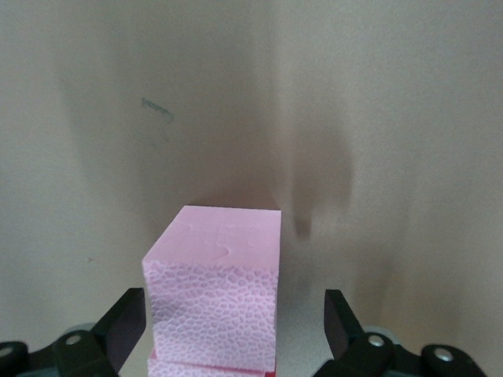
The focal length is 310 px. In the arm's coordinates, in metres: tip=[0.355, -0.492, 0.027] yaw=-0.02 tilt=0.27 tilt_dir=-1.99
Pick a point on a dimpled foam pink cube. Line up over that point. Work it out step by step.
Dimpled foam pink cube: at (216, 290)
Spot straight below the gripper: (234, 306)
Gap right in the picture ≈ -0.004 m
Gap up in the picture ≈ 0.028 m
Picture right, in the arm's axes = (cos(yaw), sin(yaw)) = (cos(-0.02), sin(-0.02)) = (1.000, -0.020)
Picture up, in the arm's axes = (-sin(yaw), cos(yaw)) = (0.020, 1.000)
Move = gap right * picture right + gap up * picture up = -0.004 * (1.000, -0.020) + 0.028 * (0.020, 1.000) = (-0.003, 0.028) m
New position = tip + move = (0.355, -0.492) + (-0.003, 0.028) = (0.352, -0.464) m
Length of the move = sqrt((-0.003)^2 + 0.028^2) = 0.028 m
Lined up already (within 0.02 m)? 0.028 >= 0.02, so no
